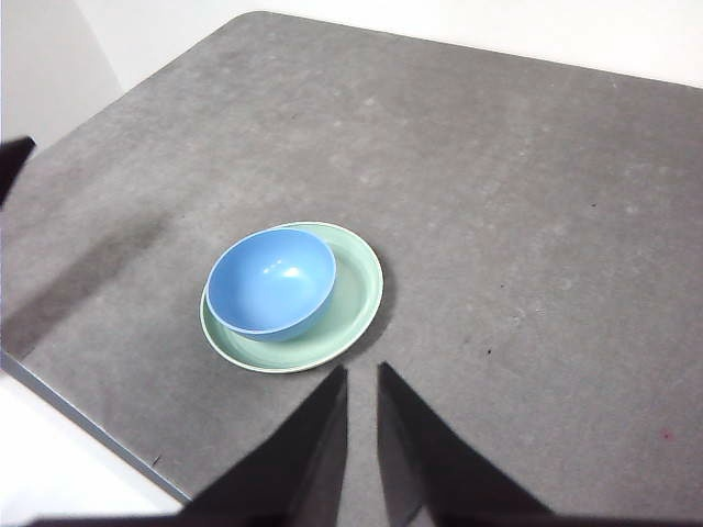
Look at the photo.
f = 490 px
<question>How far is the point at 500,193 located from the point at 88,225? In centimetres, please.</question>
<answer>My estimate is 54.9 centimetres.</answer>
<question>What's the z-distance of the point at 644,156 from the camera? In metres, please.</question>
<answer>Roughly 0.633 metres.</answer>
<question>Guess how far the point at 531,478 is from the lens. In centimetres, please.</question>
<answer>It's roughly 41.3 centimetres from the lens.</answer>
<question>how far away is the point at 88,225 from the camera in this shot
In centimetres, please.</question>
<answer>67.7 centimetres or so.</answer>
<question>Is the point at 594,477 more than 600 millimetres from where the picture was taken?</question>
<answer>no</answer>
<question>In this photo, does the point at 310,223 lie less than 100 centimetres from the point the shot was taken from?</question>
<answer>yes</answer>
